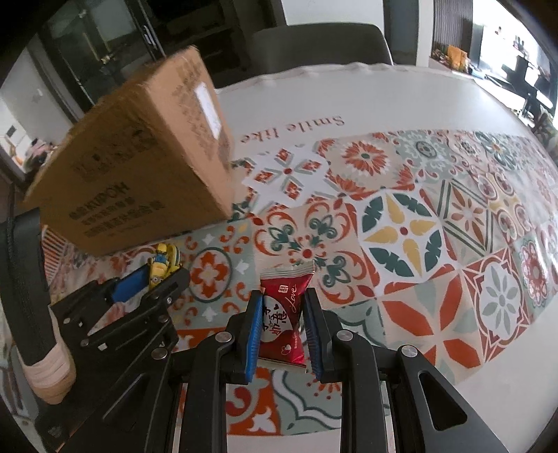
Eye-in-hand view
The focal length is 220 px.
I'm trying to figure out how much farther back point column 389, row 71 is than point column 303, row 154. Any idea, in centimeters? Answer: approximately 9.5 cm
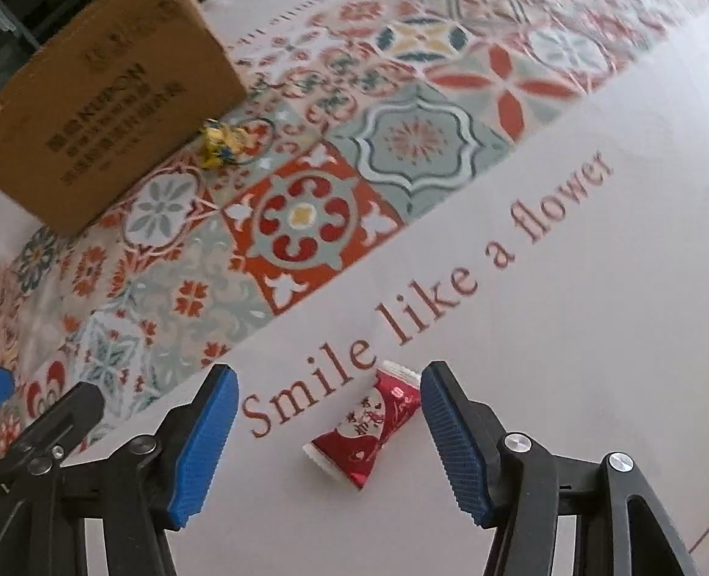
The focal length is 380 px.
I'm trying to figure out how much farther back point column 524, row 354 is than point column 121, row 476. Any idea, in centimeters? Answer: approximately 11.4 cm
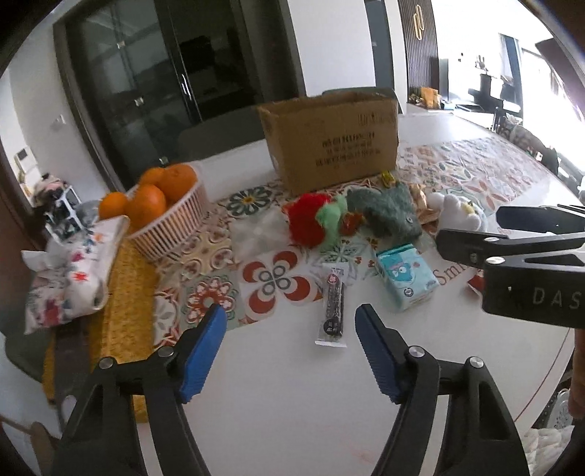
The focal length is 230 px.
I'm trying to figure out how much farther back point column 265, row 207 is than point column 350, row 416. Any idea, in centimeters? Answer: approximately 23.6 cm
